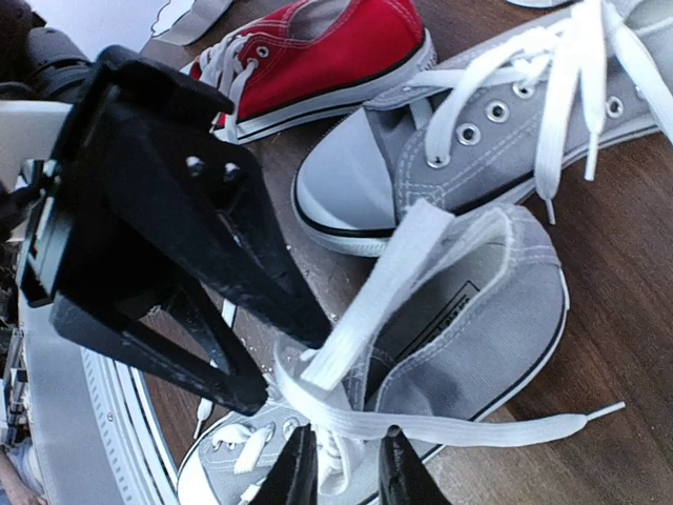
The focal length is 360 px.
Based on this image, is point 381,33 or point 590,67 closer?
point 590,67

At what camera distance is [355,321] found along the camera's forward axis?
0.306ft

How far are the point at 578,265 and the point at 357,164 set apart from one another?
11.1 centimetres

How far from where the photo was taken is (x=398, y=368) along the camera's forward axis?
126 mm

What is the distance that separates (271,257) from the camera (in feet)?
0.385

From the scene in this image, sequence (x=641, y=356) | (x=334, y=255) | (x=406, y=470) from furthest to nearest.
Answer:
1. (x=334, y=255)
2. (x=641, y=356)
3. (x=406, y=470)

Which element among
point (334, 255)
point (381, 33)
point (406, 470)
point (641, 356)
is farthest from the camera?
point (334, 255)

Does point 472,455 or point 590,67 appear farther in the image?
point 472,455

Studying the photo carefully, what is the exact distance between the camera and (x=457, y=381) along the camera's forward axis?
0.121 meters

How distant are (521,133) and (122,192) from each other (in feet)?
0.455

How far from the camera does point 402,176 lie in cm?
14.1

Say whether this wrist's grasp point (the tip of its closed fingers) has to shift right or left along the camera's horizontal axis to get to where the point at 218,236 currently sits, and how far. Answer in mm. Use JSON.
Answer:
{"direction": "left", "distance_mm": 34}

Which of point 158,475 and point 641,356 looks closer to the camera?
point 641,356

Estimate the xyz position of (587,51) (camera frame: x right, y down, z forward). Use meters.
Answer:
(0.080, -0.064, 0.084)

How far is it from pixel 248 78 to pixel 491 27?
16.6 centimetres

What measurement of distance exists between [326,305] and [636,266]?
16.2 centimetres

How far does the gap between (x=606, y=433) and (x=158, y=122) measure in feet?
0.675

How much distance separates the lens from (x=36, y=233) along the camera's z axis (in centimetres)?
9.1

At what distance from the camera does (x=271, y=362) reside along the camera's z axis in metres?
0.209

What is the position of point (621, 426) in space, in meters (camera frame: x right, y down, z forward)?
(0.123, 0.077, 0.109)

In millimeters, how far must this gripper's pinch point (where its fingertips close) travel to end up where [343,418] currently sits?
10

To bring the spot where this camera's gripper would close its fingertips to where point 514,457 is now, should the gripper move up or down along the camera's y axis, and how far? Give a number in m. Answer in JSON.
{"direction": "down", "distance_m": 0.040}

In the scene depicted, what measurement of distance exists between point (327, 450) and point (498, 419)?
8.4 centimetres

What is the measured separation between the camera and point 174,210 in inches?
3.31

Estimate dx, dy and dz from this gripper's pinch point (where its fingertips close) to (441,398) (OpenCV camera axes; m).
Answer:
(0.036, 0.001, 0.031)

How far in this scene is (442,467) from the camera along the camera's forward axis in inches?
5.74

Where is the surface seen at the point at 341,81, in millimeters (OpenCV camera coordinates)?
(0, -97, 190)
